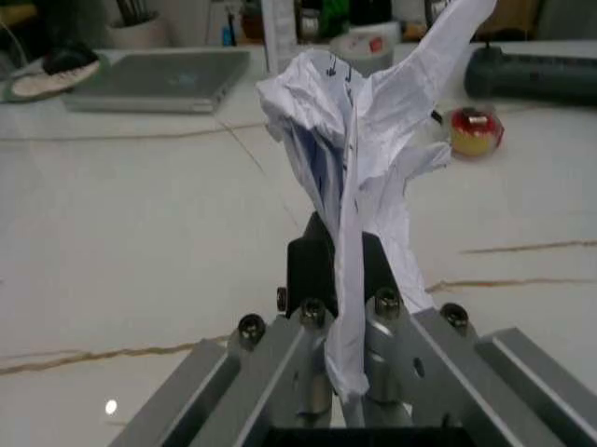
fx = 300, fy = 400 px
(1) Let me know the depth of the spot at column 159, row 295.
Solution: 11.2 in
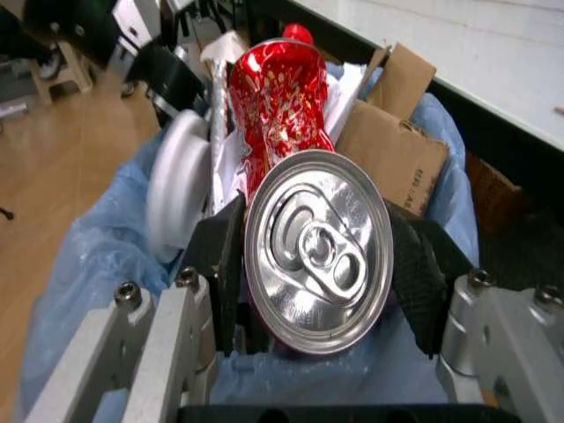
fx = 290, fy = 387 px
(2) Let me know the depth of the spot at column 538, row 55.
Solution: 10.7 in
